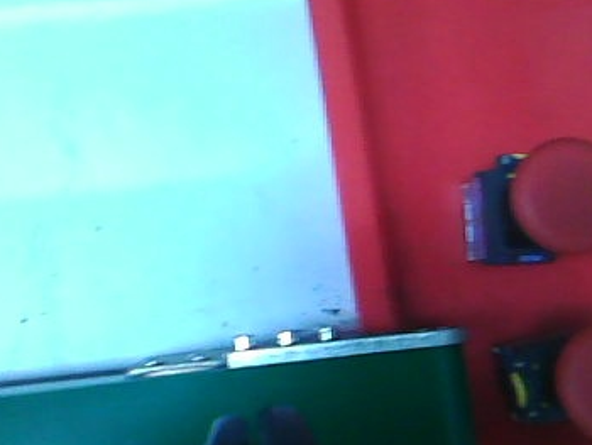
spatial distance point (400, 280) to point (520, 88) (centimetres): 9.6
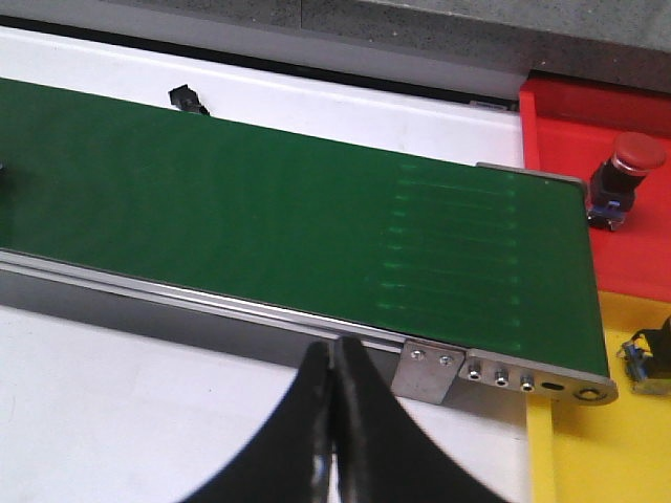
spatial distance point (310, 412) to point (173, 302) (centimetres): 23.5
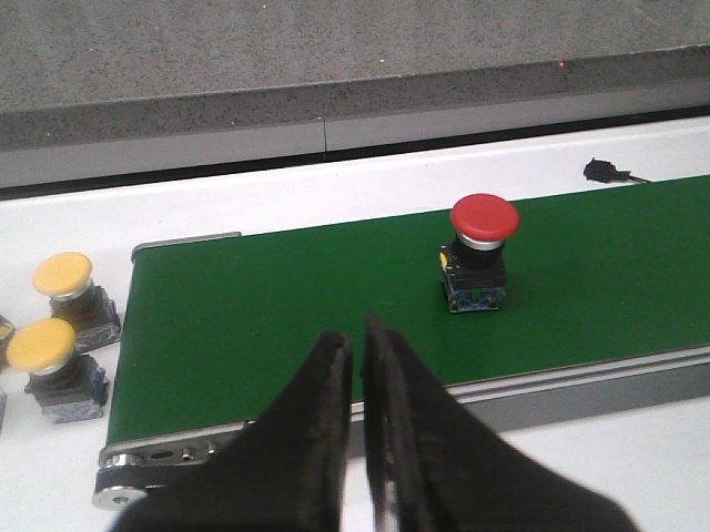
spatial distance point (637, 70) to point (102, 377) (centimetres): 56.9
